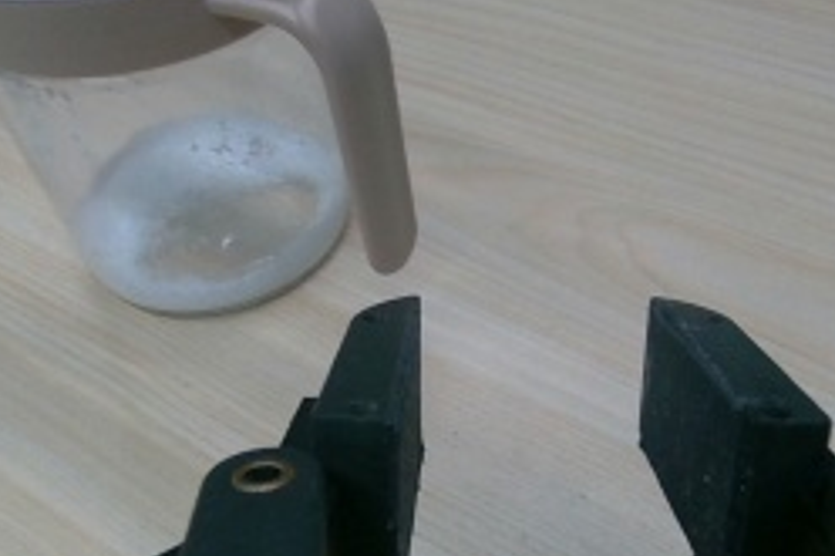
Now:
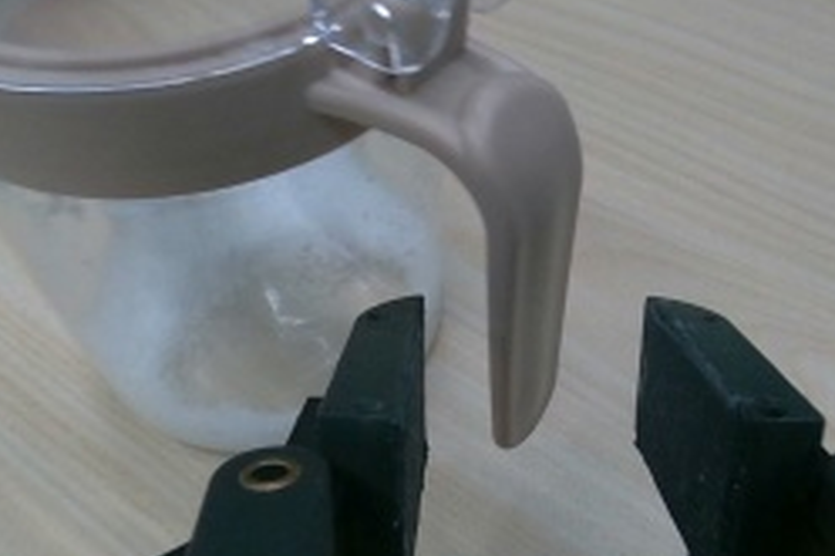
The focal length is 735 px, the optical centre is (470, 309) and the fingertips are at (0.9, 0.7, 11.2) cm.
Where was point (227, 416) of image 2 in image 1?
[185, 285]
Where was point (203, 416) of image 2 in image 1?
[167, 286]
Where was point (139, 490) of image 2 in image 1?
[124, 346]
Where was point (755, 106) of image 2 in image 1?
[606, 60]
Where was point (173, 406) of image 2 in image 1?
[144, 280]
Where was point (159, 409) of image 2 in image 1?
[134, 287]
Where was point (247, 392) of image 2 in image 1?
[201, 270]
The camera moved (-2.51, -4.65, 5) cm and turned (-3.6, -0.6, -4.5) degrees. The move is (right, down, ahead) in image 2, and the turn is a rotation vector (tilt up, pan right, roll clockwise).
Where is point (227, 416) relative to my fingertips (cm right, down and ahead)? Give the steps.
Same point in image 1: (185, 285)
Lens distortion: small
Without the rotation = (185, 285) rotated by (3.6, 0.6, 4.5) degrees = (197, 217)
Disparity in y = 217 − 416 = -199 px
Pixels from centre = 217 − 309 = -92 px
Depth = (focal length × move down − pixels from centre × move ahead) ÷ disparity = (735 × (-4.65) − (-92) × 5) ÷ (-199) = (-3417.75 − (-460)) ÷ (-199) = -2957.75 ÷ (-199) = 14.9 cm
Right of the camera = (x − centre x) × depth ÷ focal length = (227 − 470) × 14.9 ÷ 735 = -4.9 cm
Down from the camera = (y − centre y) × depth ÷ focal length = (416 − 309) × 14.9 ÷ 735 = 2.2 cm
From the fingertips = (right, down, depth) − fingertips = (-4.9, 2.2, 14.9) − (0.9, 0.7, 11.2) = (-5.8, 1.5, 3.7) cm
Between the fingers? no
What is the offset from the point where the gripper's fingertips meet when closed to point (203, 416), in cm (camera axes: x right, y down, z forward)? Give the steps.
Same point in image 1: (167, 286)
Lens distortion: small
Without the rotation = (167, 286) rotated by (3.6, 0.6, 4.5) degrees = (179, 216)
Disparity in y = 216 − 416 = -200 px
Pixels from centre = 216 − 309 = -93 px
Depth = (focal length × move down − pixels from centre × move ahead) ÷ disparity = (735 × (-4.65) − (-93) × 5) ÷ (-200) = (-3417.75 − (-465)) ÷ (-200) = -2952.75 ÷ (-200) = 14.8 cm
Right of the camera = (x − centre x) × depth ÷ focal length = (203 − 470) × 14.8 ÷ 735 = -5.4 cm
Down from the camera = (y − centre y) × depth ÷ focal length = (416 − 309) × 14.8 ÷ 735 = 2.2 cm
From the fingertips = (right, down, depth) − fingertips = (-5.4, 2.2, 14.8) − (0.9, 0.7, 11.2) = (-6.3, 1.5, 3.6) cm
Between the fingers? no
